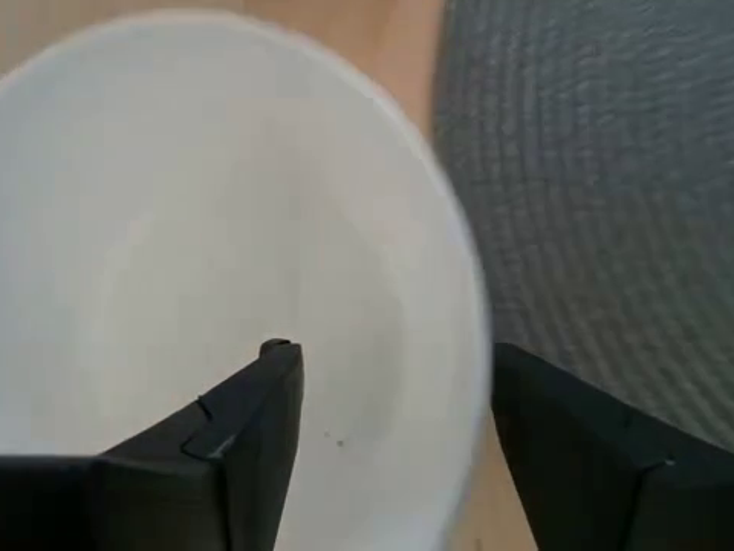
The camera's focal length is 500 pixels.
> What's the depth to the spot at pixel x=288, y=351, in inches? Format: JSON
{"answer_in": 3.9}
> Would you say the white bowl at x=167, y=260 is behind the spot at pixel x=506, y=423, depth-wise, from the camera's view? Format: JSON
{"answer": true}
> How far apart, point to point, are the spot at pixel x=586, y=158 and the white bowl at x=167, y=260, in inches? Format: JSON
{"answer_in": 5.5}
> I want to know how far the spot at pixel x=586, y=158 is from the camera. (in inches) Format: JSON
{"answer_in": 6.0}
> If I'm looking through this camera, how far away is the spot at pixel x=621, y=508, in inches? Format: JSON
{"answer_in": 2.4}
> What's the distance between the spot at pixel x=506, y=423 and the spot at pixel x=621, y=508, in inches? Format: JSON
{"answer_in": 1.3}
